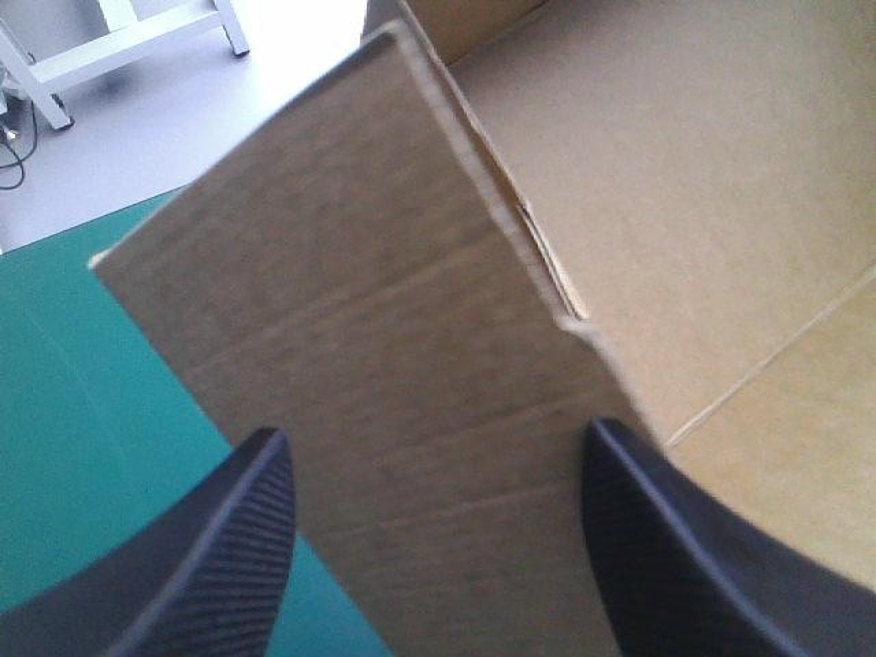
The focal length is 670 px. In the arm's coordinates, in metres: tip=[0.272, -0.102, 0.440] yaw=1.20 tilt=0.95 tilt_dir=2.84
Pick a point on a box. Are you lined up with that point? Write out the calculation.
Box: at (411, 315)
Spot straight below the gripper: (452, 506)
Gap right in the image ≈ -0.003 m
Gap up in the image ≈ 0.025 m
Image right, in the arm's axes = (cos(yaw), sin(yaw)) = (cos(1.20), sin(1.20)) = (0.362, 0.932)
Image up, in the arm's axes = (-sin(yaw), cos(yaw)) = (-0.932, 0.362)
Move = gap right · image right + gap up · image up = -0.003 · (0.362, 0.932) + 0.025 · (-0.932, 0.362) = (-0.024, 0.006) m
Target = tip + move = (0.272, -0.102) + (-0.024, 0.006) = (0.248, -0.096) m
Distance to move = √((-0.024)² + 0.006²) = 0.025 m
Lined up (within 0.02 m)? 0.025 ≥ 0.02, so no
